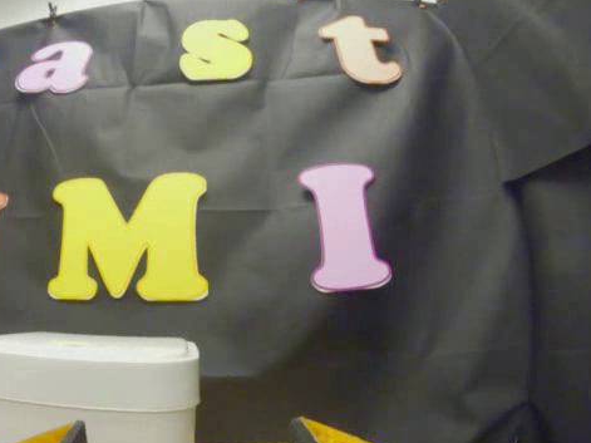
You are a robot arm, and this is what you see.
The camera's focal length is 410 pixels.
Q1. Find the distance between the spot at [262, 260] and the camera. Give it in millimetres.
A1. Somewhere near 795 millimetres.

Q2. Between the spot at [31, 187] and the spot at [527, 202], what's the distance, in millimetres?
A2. Close to 1127 millimetres.

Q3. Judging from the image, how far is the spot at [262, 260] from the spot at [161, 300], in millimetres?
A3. roughly 224 millimetres

